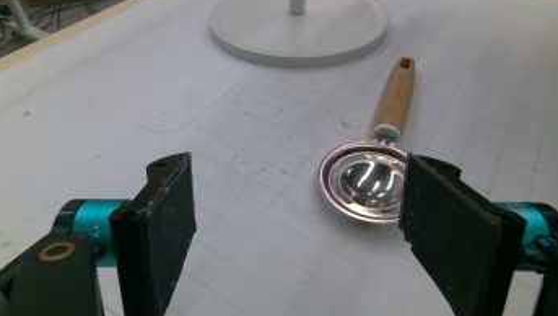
What's the distance to point [404, 248] from the camera position (centimetres)?

21.5 centimetres.

Depth estimate for point [549, 170], please. (in centimetres)

It's 26.1 centimetres away.

Point [204, 298] or point [383, 77], farther from camera?

Point [383, 77] is more distant.

3 centimetres — is point [475, 264] closer than that to the camera?

No.

i need the depth for point [223, 5]
(in centimetres)

43.0 centimetres.

